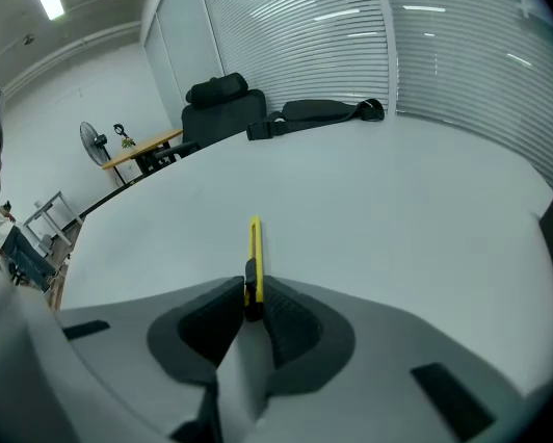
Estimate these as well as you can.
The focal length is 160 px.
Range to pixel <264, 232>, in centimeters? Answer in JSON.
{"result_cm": 16.2}
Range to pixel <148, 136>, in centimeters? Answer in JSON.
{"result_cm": 195.6}
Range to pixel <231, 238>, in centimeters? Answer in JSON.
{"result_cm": 16.1}
